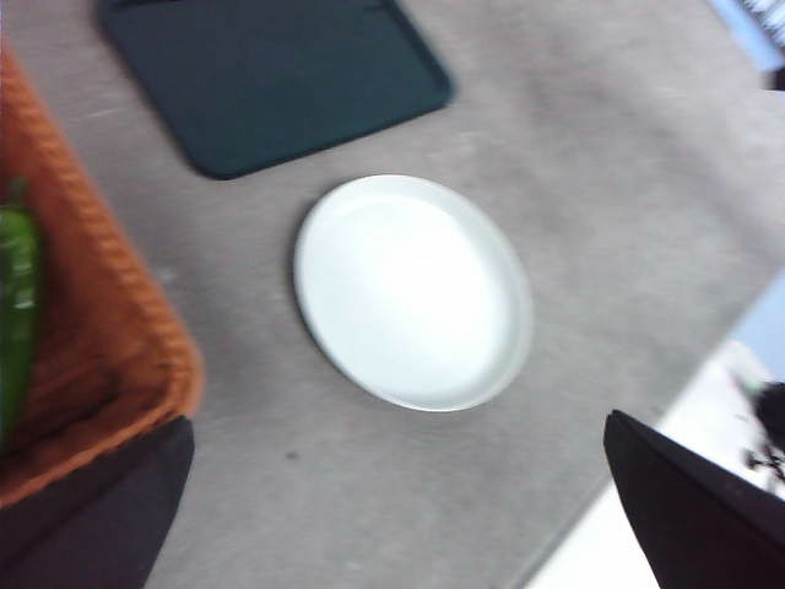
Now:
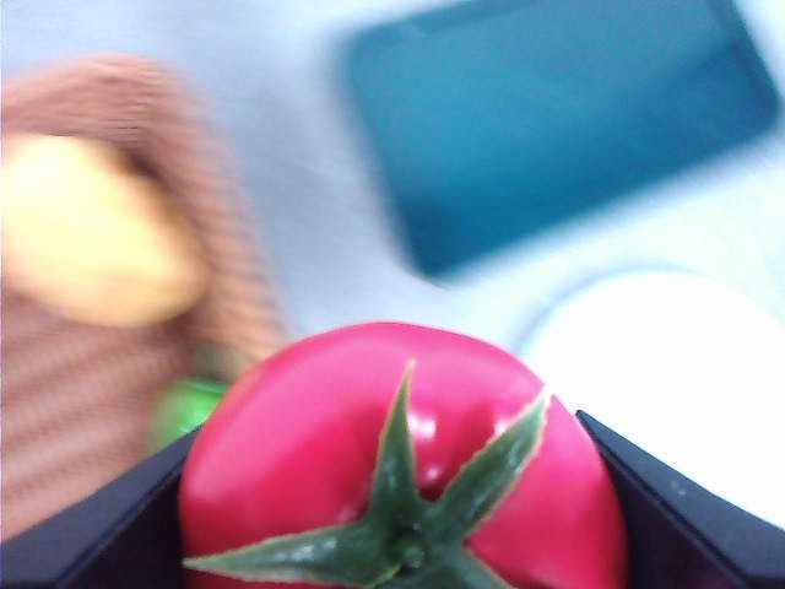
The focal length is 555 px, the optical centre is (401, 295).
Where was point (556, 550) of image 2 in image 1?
out of view
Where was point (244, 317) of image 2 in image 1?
[50, 148]
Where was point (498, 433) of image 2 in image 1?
out of view
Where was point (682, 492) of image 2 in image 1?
on the gripper
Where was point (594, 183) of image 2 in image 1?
[334, 120]
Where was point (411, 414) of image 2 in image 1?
out of view
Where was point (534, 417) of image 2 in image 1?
out of view
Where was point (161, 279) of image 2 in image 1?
out of view
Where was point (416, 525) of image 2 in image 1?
out of view
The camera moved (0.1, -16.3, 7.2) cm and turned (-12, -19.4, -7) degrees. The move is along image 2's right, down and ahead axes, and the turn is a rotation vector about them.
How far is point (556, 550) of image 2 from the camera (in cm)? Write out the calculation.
Match in image 1: out of view, so can't triangulate
Estimated depth ~ 8.0 cm
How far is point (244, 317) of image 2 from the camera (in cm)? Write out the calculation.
Match in image 1: (50, 148)
Lens distortion: small
Corrected for the turn = (50, 148) rotated by (12, 19.4, 7) degrees = (282, 14)
Parallax in y = 14 - 317 = -303 px
Pixels from centre = 14 - 295 = -281 px
Depth = (focal length * move down - pixels from centre * move ahead) / parallax = (555 * (-16.3) - (-281) * 7.2) / (-303) = (-9046.5 - (-2023.2)) / (-303) = -7023.3 / (-303) = 23.2 cm
